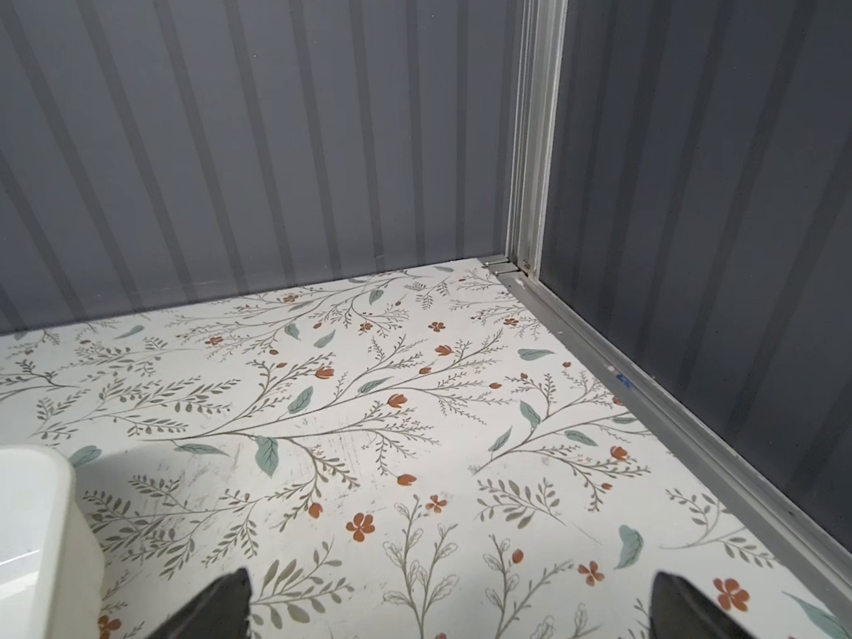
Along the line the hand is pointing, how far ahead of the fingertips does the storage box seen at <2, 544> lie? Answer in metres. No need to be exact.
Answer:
0.10
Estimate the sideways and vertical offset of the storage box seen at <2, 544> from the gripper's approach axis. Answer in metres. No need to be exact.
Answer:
left: 0.25 / down: 0.10
